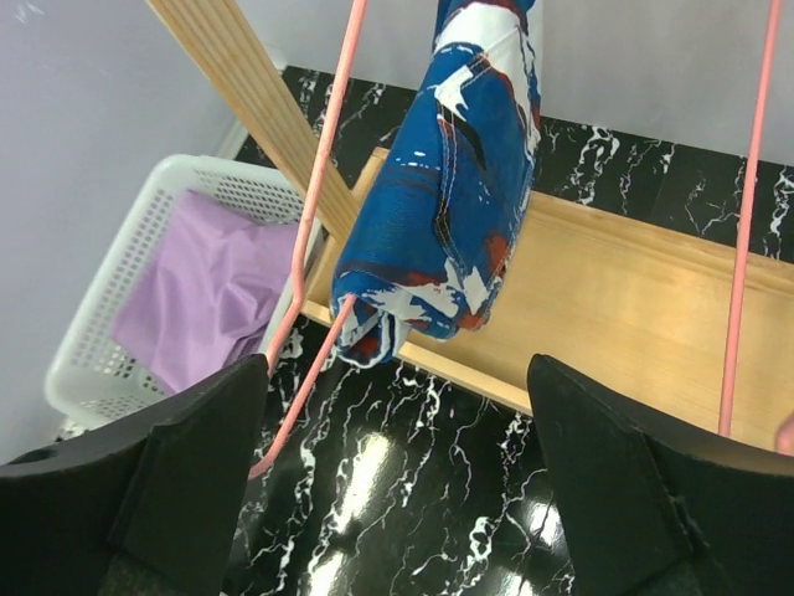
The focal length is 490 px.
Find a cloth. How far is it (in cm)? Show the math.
Location: (196, 313)
Endpoints: (160, 382), (247, 219)
Apparent span = sqrt((247 - 160)^2 + (382 - 219)^2) = 185 px
Physical span: about 22.2 cm
Depth = focal length * physical span / apparent span = 490 * 22.2 / 185 = 58.8 cm
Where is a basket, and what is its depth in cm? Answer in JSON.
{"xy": [94, 384], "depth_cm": 60.6}
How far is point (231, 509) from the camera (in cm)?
11.8
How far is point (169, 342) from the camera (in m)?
0.593
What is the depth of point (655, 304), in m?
0.539
